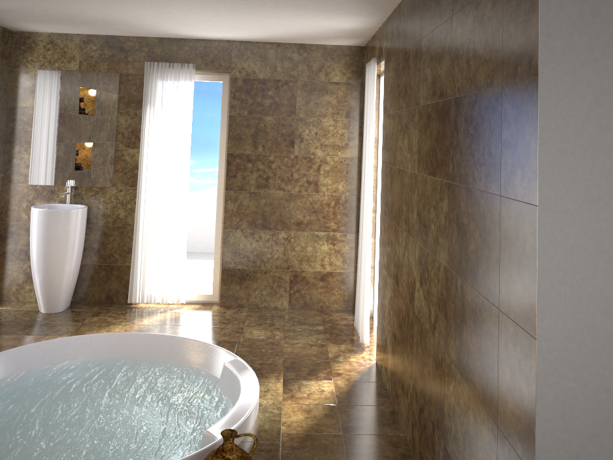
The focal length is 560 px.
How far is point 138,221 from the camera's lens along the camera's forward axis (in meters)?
5.32

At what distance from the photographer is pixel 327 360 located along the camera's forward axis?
4381mm

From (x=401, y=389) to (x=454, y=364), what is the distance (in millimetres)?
1125

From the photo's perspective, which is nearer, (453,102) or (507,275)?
(507,275)

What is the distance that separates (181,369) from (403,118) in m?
2.14

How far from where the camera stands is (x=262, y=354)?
161 inches

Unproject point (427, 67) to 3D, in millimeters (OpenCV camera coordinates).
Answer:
(615, -811, 2752)

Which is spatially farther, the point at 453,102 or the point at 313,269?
the point at 313,269

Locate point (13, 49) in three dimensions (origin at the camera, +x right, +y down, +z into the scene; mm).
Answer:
(-2763, -1666, 5077)

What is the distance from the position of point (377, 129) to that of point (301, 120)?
730mm

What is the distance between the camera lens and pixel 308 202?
5389mm

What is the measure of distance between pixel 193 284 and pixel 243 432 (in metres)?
3.51

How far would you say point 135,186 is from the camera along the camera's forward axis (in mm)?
5316

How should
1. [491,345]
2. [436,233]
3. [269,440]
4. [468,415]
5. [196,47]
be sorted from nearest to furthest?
[491,345] < [468,415] < [436,233] < [269,440] < [196,47]

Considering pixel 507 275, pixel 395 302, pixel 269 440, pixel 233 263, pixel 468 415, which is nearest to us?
pixel 507 275

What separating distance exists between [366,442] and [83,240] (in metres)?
3.14

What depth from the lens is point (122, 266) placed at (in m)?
5.43

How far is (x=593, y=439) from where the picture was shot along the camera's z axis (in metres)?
1.67

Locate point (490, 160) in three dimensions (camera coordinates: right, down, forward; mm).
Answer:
(626, -233, 1904)

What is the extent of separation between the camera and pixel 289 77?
17.0 ft

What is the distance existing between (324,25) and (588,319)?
3.29m

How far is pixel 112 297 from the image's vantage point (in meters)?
5.47
